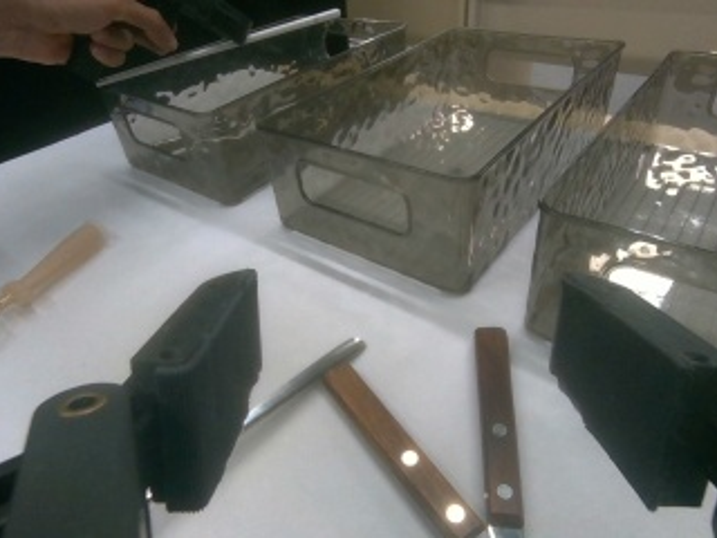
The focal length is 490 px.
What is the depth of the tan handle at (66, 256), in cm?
31.5
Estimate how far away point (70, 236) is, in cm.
34.3
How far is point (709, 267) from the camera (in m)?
0.179
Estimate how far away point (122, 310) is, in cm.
29.7
